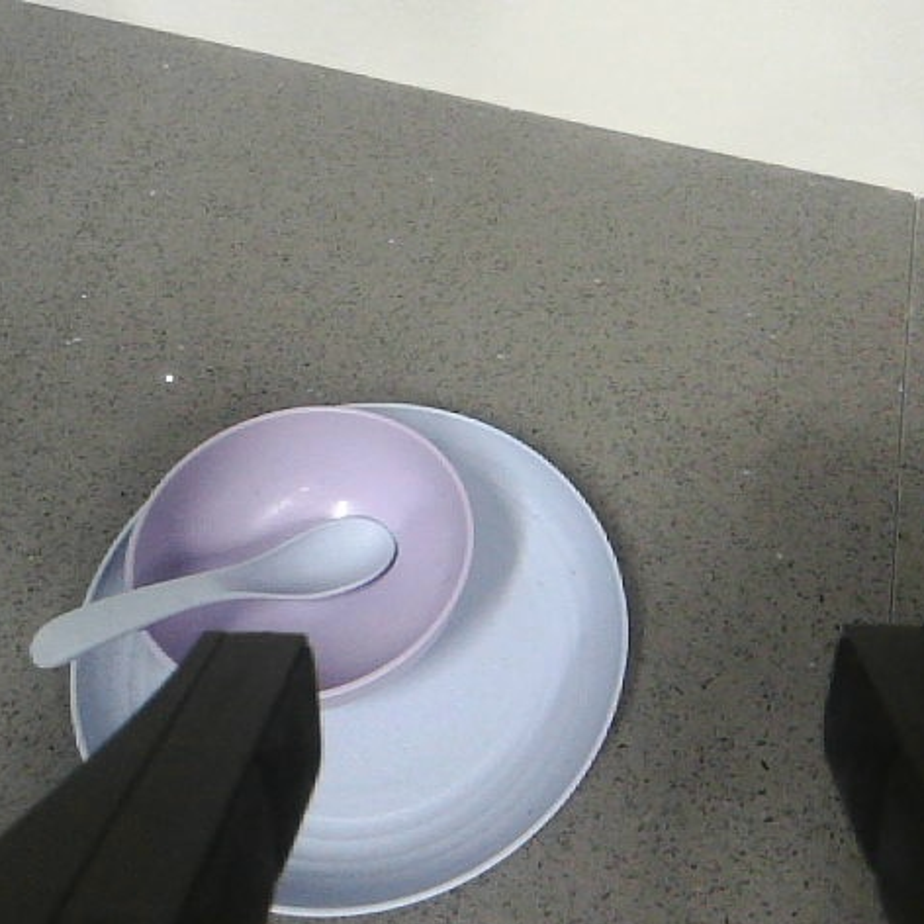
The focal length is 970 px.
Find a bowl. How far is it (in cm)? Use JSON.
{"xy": [284, 480], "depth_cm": 43.2}
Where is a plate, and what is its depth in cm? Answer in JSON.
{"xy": [519, 744], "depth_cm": 39.2}
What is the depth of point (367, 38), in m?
0.638
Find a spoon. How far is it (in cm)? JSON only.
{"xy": [226, 590], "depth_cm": 37.9}
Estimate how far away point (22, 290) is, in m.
0.525
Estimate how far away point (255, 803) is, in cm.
8.9
